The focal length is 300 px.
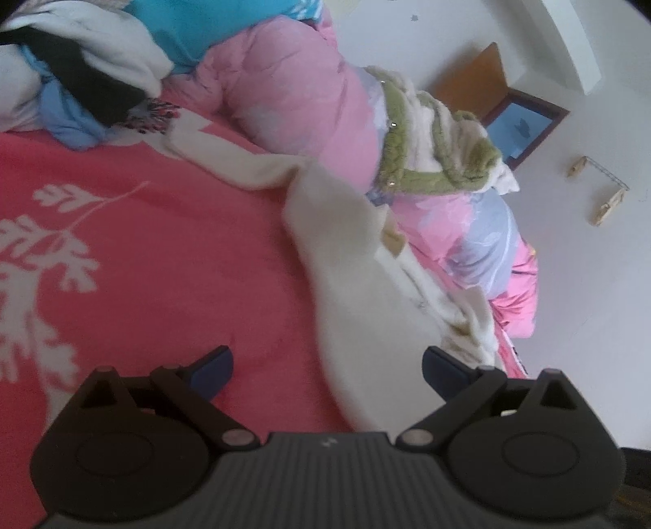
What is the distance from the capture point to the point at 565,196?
149.3 cm

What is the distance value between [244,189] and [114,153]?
15.5 cm

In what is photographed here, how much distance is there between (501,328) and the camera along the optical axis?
3.030 feet

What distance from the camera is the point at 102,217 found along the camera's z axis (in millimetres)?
150

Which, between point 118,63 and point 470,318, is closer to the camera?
point 118,63

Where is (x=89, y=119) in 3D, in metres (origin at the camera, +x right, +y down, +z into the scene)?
(-0.199, -0.134, 0.167)

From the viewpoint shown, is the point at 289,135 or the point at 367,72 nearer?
the point at 289,135

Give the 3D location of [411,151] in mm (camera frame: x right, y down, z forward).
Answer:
(168, -259, 558)

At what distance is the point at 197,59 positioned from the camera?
0.337m

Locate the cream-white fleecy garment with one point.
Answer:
(358, 285)

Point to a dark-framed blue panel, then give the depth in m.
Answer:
(520, 126), 2.020 m

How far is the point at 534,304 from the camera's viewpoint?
0.897 meters

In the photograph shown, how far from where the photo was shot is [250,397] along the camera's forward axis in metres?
0.152

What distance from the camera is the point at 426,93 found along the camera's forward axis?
1.889 ft

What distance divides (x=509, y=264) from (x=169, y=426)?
908 millimetres

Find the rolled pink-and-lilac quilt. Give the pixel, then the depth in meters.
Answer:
(309, 94), 0.423 meters

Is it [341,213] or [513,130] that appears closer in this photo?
[341,213]

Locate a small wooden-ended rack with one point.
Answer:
(610, 207)

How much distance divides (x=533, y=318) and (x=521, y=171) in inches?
58.80

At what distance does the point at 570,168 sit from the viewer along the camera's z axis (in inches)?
59.09

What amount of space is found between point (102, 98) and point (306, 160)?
24.9 centimetres
